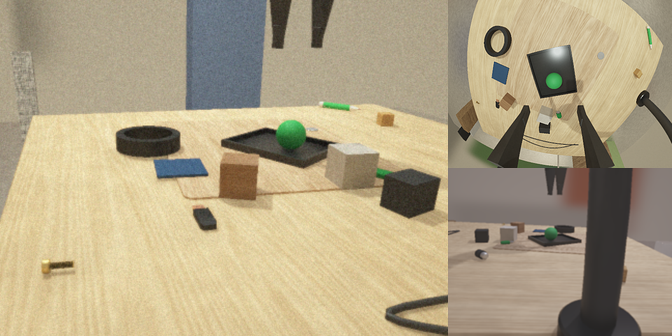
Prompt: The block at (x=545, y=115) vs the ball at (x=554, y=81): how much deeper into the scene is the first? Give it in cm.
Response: 5.6 cm

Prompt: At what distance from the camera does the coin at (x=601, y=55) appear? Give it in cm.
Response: 26.1 cm

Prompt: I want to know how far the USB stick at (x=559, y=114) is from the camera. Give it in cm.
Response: 34.6 cm

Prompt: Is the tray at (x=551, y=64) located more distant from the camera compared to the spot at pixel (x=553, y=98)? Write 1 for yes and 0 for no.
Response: 0

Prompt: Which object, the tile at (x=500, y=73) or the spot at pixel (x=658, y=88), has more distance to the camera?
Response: the spot at pixel (x=658, y=88)

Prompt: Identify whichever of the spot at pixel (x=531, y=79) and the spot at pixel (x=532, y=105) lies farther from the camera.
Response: the spot at pixel (x=532, y=105)

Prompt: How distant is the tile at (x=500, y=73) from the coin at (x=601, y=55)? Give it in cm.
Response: 34.2 cm

